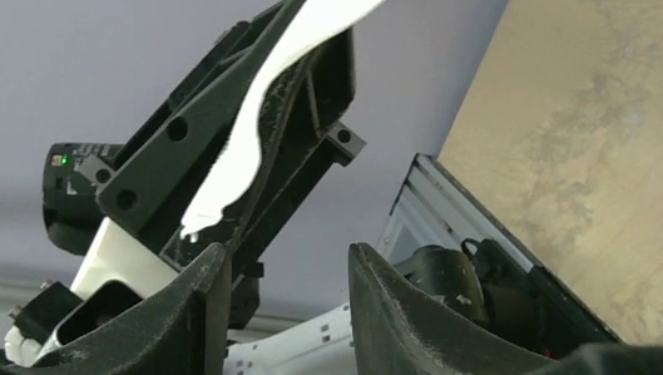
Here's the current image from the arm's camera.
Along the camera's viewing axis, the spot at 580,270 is 48.5 centimetres out.
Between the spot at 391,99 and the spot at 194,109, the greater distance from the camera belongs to the spot at 391,99.
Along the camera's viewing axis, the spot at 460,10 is 66.7 centimetres out.
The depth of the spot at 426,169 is 72.7 centimetres.
